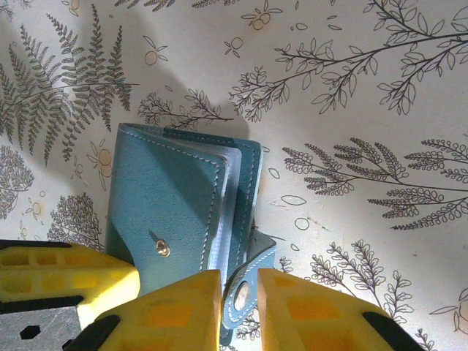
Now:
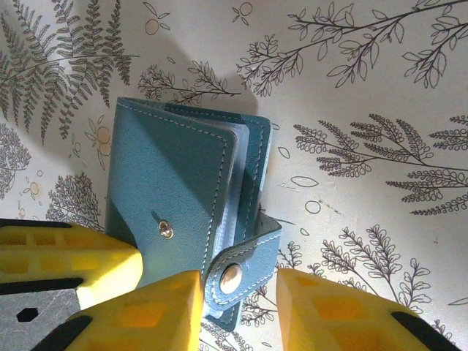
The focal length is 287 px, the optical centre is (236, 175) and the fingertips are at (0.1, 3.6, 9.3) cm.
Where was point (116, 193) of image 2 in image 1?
[116, 213]
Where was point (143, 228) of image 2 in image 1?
[141, 247]
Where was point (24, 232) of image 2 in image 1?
[27, 252]
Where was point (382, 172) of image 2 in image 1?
[363, 190]
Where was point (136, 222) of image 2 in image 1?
[134, 241]
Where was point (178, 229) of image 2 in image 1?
[175, 248]
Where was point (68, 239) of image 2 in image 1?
[68, 258]
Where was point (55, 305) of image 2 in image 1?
[56, 322]
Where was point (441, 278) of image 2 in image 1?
[421, 289]
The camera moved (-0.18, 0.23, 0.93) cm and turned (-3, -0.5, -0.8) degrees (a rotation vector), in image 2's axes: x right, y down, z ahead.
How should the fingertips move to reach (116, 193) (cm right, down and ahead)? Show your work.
Same point in image 1: (116, 213)
Lens distortion: small
With the camera's turn undone = (116, 213) rotated by (3, 0.5, 0.8) degrees = (119, 196)
Parallax in x = 119 - 116 = 3 px, too small to triangulate
Depth by eye ≈ 14.4 cm
Right of the camera = (x - centre x) * depth / focal length = (116 - 236) * 14.4 / 287 = -6.0 cm
Down from the camera = (y - centre y) * depth / focal length = (193 - 175) * 14.4 / 287 = 0.9 cm
Offset = (right, down, depth) - fingertips = (-6.0, 0.9, 14.4) - (0.1, 3.6, 9.3) = (-6.1, -2.7, 5.1) cm
Between the fingers? no
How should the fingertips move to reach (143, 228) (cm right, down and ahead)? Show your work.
Same point in image 1: (141, 247)
Lens distortion: small
With the camera's turn undone = (141, 247) rotated by (3, 0.5, 0.8) degrees = (144, 230)
Parallax in y = 230 - 228 = 2 px, too small to triangulate
Depth by eye ≈ 13.7 cm
Right of the camera = (x - centre x) * depth / focal length = (143 - 236) * 13.7 / 287 = -4.4 cm
Down from the camera = (y - centre y) * depth / focal length = (228 - 175) * 13.7 / 287 = 2.5 cm
Offset = (right, down, depth) - fingertips = (-4.4, 2.5, 13.7) - (0.1, 3.6, 9.3) = (-4.5, -1.1, 4.4) cm
Between the fingers? no
